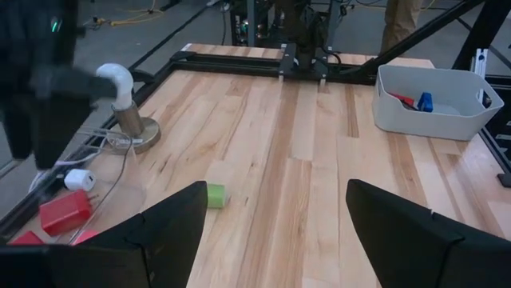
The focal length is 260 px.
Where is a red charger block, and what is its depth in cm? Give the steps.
Pixel: (65, 213)
Endpoints: (59, 197), (71, 229)
Size in the image = √((71 - 59)² + (229 - 197)²) = 34 px
True size ≈ 5.1 cm
Depth = focal length · true size / size in the image = 260 · 5.1 / 34 = 39.0 cm
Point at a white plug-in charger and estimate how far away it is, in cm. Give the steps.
Pixel: (81, 178)
Endpoints: (79, 188), (80, 169)
Size in the image = √((80 - 79)² + (188 - 169)²) = 19 px
True size ≈ 3.1 cm
Depth = focal length · true size / size in the image = 260 · 3.1 / 19 = 42.4 cm
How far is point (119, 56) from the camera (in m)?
3.051
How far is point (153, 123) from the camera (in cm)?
53.7
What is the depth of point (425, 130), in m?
0.505
